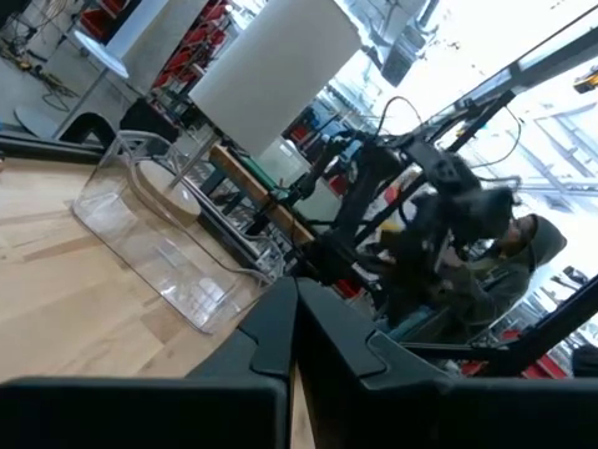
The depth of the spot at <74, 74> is 407 centimetres.
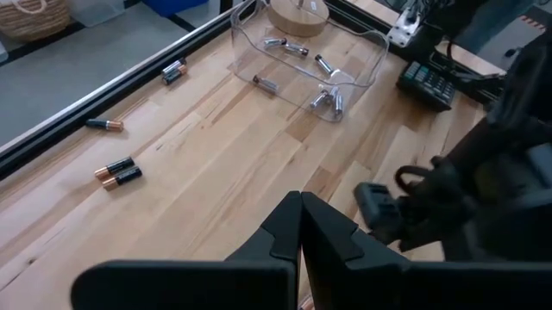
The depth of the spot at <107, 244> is 34 centimetres.
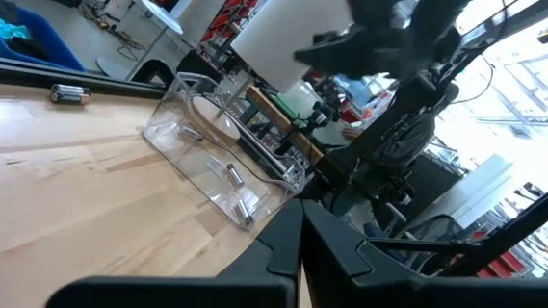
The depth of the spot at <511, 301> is 4 centimetres.
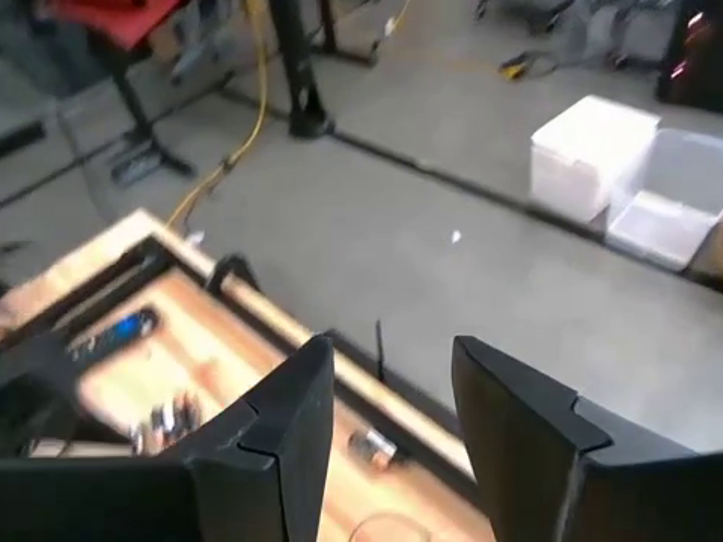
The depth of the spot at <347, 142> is 252 centimetres.
